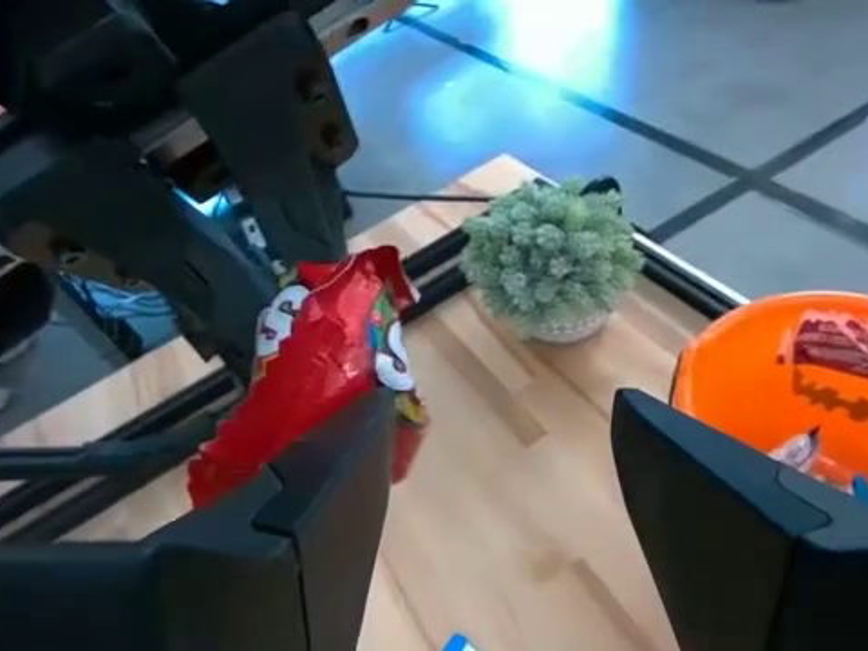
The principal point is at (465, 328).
Determine the 3D coordinates of the small potted plant in the camera frame, defined as x right, y down, z forward, and express them in inches. (2.8, -1.8, 18.4)
how far is the red packet from the camera along each axis (x right, y down, z forward)? give three numbers in inches. (-0.9, 0.2, 4.0)
